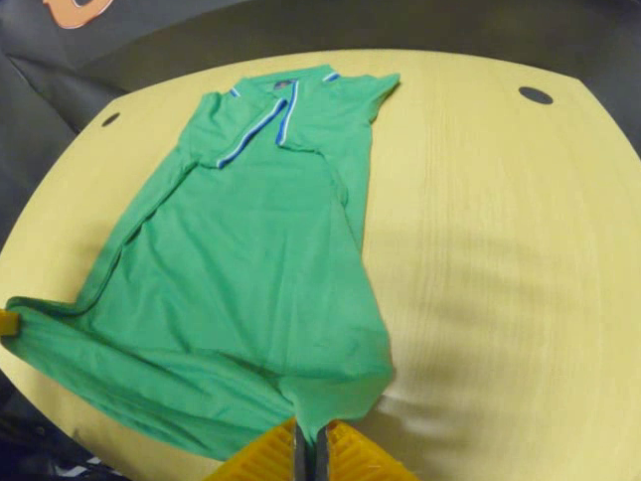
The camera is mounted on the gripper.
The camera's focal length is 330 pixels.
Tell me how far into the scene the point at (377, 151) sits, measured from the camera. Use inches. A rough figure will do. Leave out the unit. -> 13
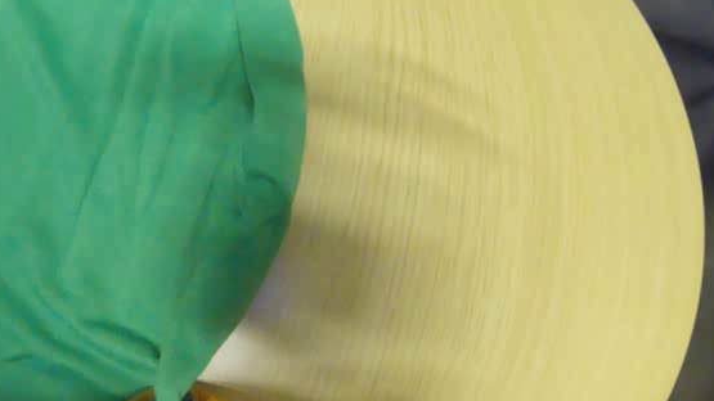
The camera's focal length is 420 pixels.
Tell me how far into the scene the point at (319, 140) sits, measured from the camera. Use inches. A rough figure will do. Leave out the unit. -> 6
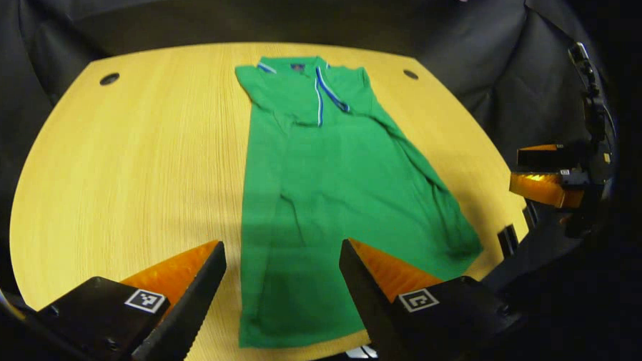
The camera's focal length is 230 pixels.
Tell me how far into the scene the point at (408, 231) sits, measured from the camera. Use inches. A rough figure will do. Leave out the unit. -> 11
